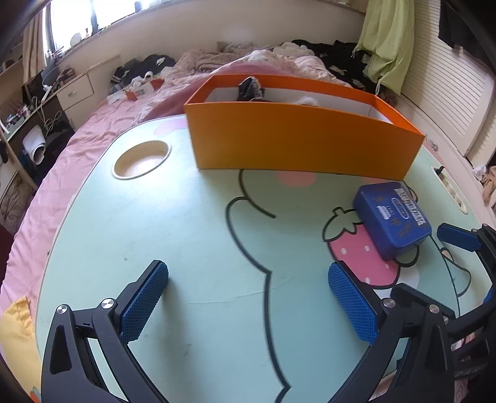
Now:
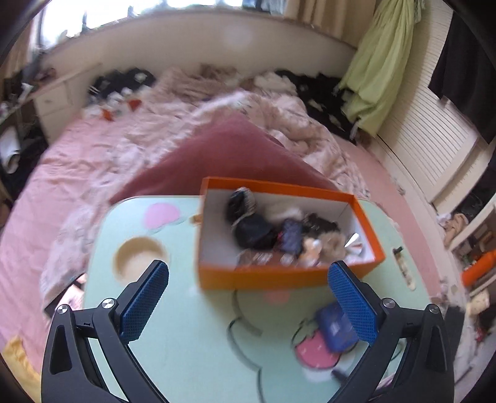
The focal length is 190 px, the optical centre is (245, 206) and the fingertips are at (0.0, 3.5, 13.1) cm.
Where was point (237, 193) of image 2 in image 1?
[244, 81]
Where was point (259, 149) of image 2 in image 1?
[271, 73]
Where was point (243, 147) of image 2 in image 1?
[255, 71]
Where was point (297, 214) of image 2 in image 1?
[314, 102]
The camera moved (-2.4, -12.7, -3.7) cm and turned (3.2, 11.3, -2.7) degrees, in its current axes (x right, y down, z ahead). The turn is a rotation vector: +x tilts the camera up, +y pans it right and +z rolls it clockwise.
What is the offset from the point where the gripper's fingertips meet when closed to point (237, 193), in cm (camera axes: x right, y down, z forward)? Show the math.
Same point in image 1: (244, 81)
Lens distortion: too large to triangulate
Depth ≈ 24.9 cm
Right of the camera = (x - centre x) × depth / focal length = (237 - 245) × 24.9 / 190 = -1.0 cm
Down from the camera = (y - centre y) × depth / focal length = (193 - 206) × 24.9 / 190 = -1.7 cm
Offset = (right, down, depth) - fingertips = (-1.0, -1.7, 24.9) - (0.0, 3.5, 13.1) = (-1.0, -5.2, 11.8) cm
Is that point where the fingertips would close? no
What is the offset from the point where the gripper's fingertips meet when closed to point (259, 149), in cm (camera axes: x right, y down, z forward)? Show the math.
Same point in image 1: (271, 73)
Lens distortion: too large to triangulate
Depth ≈ 34.8 cm
Right of the camera ≈ 2.5 cm
Down from the camera ≈ -10.7 cm
Offset = (right, down, depth) - fingertips = (2.5, -10.7, 34.8) - (0.0, 3.5, 13.1) = (2.5, -14.2, 21.7) cm
Is that point where the fingertips would close? no
